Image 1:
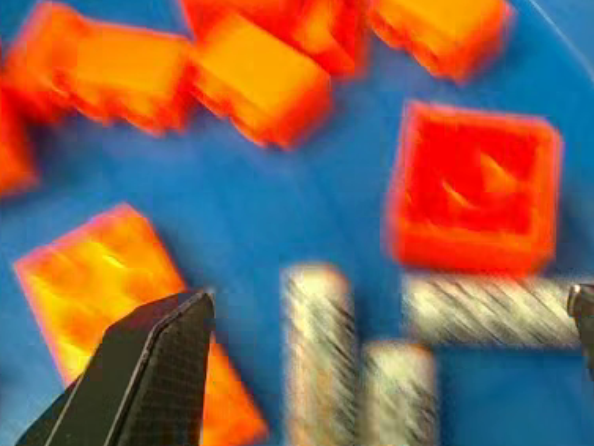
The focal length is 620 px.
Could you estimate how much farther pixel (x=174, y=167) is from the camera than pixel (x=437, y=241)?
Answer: Just about 1 inch.
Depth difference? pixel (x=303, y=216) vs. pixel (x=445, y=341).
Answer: Around 1 inch, I think.
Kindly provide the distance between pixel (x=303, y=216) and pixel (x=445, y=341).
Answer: approx 2 inches
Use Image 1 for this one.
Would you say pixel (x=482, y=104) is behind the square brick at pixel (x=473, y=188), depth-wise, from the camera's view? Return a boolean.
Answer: true
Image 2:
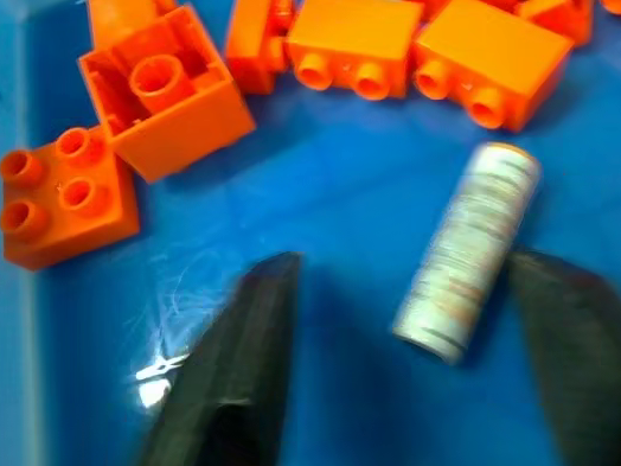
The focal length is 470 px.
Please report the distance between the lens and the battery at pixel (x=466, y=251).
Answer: About 4 inches.
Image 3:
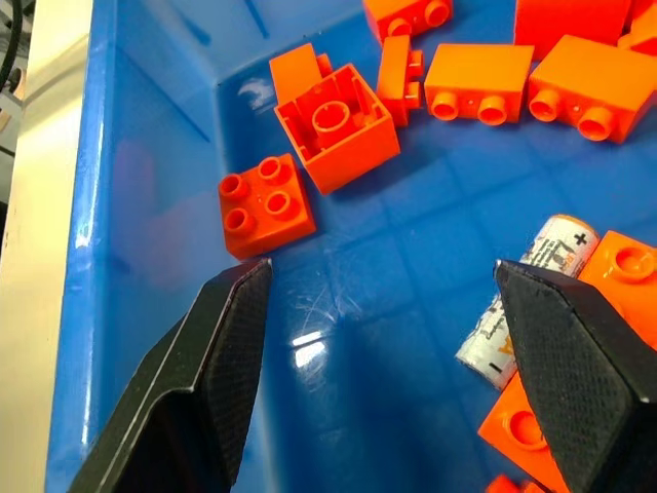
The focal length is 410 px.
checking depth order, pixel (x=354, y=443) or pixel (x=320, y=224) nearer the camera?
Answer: Should be pixel (x=354, y=443).
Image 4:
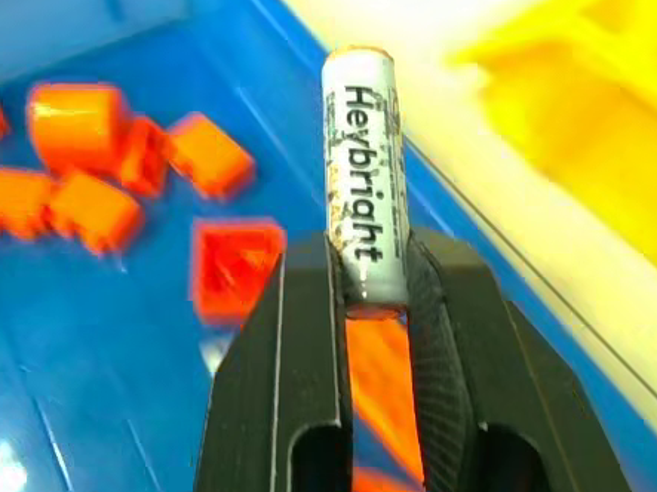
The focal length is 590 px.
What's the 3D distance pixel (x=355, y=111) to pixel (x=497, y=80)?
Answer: They're about 6 inches apart.
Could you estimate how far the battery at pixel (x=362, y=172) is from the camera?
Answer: Around 4 inches.
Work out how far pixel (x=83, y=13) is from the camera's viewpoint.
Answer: I'd say 10 inches.
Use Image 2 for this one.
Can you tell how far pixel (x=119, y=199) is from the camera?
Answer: 5 inches or so.
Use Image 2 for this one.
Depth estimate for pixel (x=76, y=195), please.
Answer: About 5 inches.
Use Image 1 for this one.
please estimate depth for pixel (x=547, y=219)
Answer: Maybe 6 inches.
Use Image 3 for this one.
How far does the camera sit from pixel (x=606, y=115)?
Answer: It's about 4 inches away.
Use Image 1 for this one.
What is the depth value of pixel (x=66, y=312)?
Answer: Roughly 6 inches.
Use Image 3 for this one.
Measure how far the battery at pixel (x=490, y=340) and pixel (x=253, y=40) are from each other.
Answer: About 6 inches.
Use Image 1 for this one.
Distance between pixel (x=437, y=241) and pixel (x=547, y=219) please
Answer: Somewhere around 1 inch.
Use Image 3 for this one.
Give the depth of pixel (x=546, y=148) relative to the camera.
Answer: Roughly 5 inches from the viewpoint.
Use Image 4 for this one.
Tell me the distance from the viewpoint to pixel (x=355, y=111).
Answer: The depth is 4 inches.
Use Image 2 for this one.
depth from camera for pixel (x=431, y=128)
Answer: Approximately 5 inches.
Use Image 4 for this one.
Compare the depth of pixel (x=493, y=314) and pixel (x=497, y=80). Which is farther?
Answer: That would be pixel (x=497, y=80).
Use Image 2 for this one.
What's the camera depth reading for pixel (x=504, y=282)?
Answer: Approximately 4 inches.
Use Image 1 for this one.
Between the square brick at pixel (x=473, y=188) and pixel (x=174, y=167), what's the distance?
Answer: Around 3 inches, point to point.
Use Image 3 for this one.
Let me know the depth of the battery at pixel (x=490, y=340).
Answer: I'd say 4 inches.
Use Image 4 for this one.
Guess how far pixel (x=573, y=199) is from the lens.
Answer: The depth is 10 inches.
